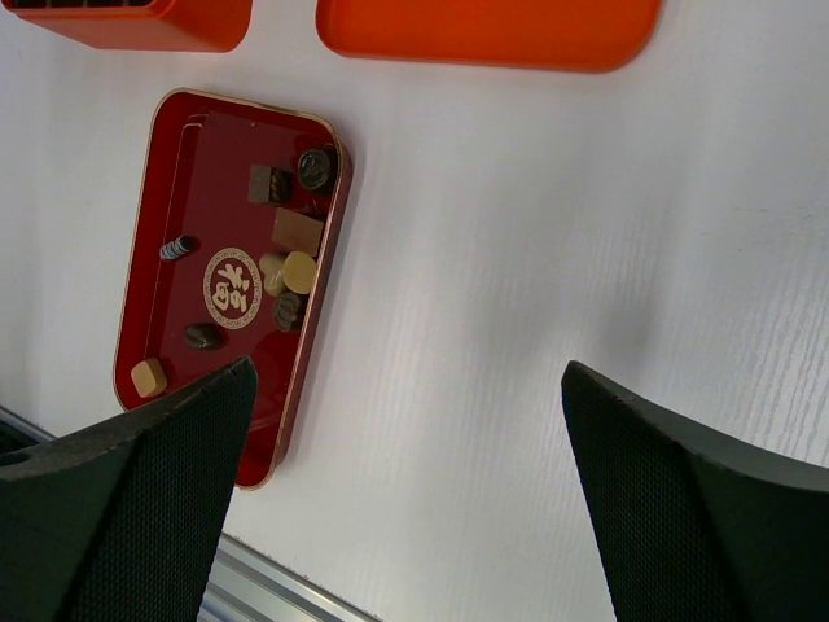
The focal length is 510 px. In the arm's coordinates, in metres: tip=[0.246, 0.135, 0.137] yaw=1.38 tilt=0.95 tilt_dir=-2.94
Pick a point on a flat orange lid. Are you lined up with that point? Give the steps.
Flat orange lid: pixel (486, 26)
Spot straight below the gripper: (523, 341)
Error right in the picture ≈ -0.017 m
Error up in the picture ≈ 0.159 m
Picture right, in the arm's axes = (cos(yaw), sin(yaw)) = (cos(1.38), sin(1.38)) = (0.190, 0.982)
Picture up, in the arm's axes = (-sin(yaw), cos(yaw)) = (-0.982, 0.190)
Move = error right × picture right + error up × picture up = -0.017 × (0.190, 0.982) + 0.159 × (-0.982, 0.190) = (-0.159, 0.014) m
Goal = tip + move = (0.246, 0.135) + (-0.159, 0.014) = (0.087, 0.149) m
Distance to move = √((-0.159)² + 0.014²) = 0.160 m
Lined up (within 0.02 m)? 0.160 ≥ 0.02, so no
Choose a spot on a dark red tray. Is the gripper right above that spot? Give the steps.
Dark red tray: pixel (194, 182)
Spot straight below the gripper: (523, 341)
Error right in the picture ≈ -0.235 m
Error up in the picture ≈ 0.102 m
Picture right, in the arm's axes = (cos(yaw), sin(yaw)) = (cos(1.38), sin(1.38)) = (0.190, 0.982)
Picture up, in the arm's axes = (-sin(yaw), cos(yaw)) = (-0.982, 0.190)
Move = error right × picture right + error up × picture up = -0.235 × (0.190, 0.982) + 0.102 × (-0.982, 0.190) = (-0.145, -0.211) m
Goal = tip + move = (0.246, 0.135) + (-0.145, -0.211) = (0.101, -0.076) m
Distance to move = √((-0.145)² + (-0.211)²) = 0.256 m
Lined up (within 0.02 m)? 0.256 ≥ 0.02, so no
